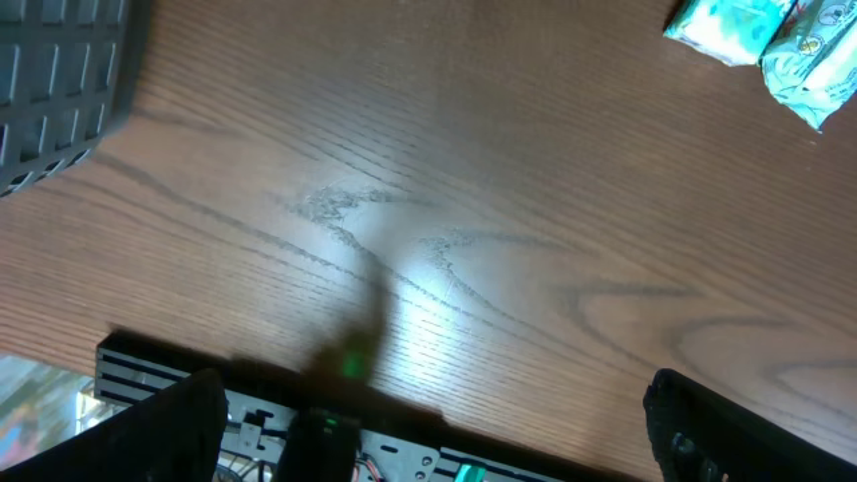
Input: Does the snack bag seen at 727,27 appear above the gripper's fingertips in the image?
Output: yes
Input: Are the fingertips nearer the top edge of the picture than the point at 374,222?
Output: no
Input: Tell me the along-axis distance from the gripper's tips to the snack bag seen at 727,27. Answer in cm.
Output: 20.1 cm
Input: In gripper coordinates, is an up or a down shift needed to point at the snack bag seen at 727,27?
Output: up
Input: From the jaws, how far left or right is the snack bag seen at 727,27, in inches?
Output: right 6.6 in
